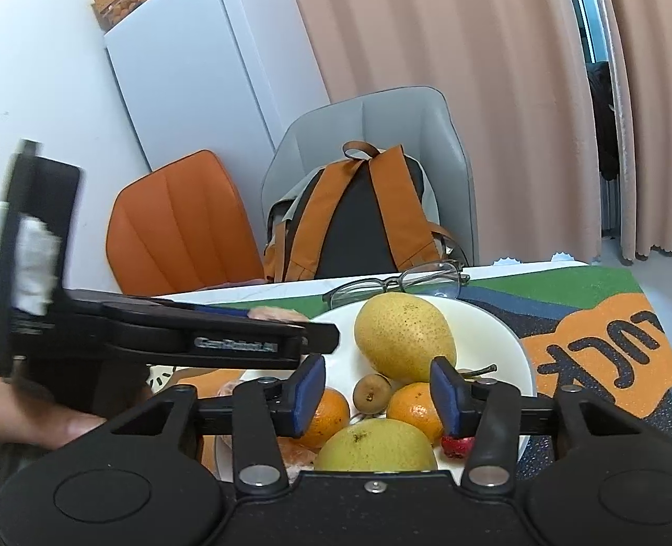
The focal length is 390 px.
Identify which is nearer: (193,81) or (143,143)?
(193,81)

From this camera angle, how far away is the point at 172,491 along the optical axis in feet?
0.166

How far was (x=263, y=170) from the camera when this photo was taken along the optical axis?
1.082 meters

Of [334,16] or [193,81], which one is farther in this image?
[334,16]

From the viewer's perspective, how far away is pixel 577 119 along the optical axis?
108.8 cm

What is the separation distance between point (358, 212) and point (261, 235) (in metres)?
0.505

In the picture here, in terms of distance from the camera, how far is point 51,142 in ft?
2.852

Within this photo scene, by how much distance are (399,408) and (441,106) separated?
0.603m

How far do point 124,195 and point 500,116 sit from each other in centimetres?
128.3

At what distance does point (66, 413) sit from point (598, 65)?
1.653 m

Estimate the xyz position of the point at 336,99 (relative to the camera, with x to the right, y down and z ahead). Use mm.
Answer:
(-8, -654, 1368)

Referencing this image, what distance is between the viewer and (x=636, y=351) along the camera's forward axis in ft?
0.699

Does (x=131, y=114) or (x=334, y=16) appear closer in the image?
(x=131, y=114)

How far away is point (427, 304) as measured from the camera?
0.830 ft

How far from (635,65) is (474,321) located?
1327mm

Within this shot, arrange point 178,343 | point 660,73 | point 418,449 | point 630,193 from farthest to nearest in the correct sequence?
point 630,193 → point 660,73 → point 418,449 → point 178,343

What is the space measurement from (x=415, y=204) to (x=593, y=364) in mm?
435

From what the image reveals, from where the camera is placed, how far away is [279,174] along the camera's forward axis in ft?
2.752

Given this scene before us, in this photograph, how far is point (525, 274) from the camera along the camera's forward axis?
0.336 metres

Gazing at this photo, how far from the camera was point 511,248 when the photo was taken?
1423mm

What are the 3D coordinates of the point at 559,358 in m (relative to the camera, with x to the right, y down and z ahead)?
(0.159, 0.062, 0.241)

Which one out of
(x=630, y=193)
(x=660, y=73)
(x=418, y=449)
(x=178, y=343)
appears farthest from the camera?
(x=630, y=193)

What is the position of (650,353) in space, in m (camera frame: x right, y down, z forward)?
(0.220, 0.059, 0.204)
